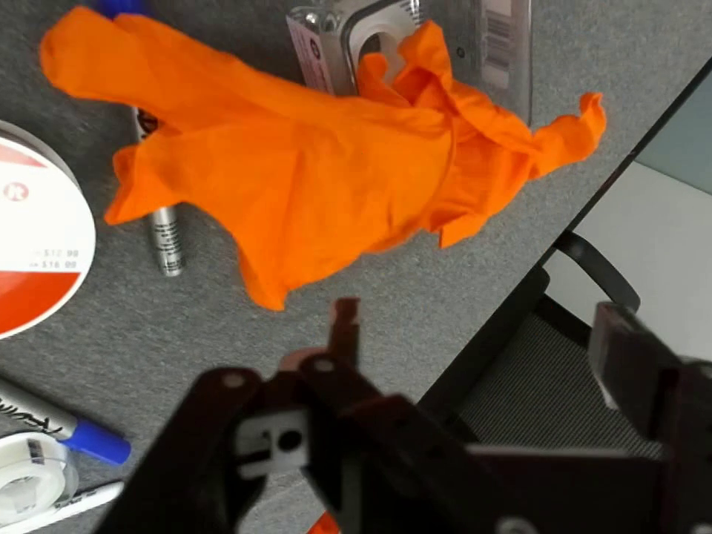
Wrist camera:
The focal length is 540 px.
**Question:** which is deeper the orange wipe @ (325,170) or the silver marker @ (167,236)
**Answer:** the silver marker

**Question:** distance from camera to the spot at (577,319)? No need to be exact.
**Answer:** approximately 111 centimetres

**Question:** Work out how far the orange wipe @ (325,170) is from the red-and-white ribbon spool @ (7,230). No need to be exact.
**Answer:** approximately 14 centimetres

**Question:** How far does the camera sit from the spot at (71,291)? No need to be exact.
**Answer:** approximately 27 centimetres

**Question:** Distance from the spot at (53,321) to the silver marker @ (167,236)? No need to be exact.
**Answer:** approximately 8 centimetres

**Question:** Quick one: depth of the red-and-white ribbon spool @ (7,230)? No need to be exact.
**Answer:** approximately 24 centimetres

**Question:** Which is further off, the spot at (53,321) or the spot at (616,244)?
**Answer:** the spot at (616,244)

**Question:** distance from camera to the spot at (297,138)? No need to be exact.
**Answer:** approximately 24 centimetres

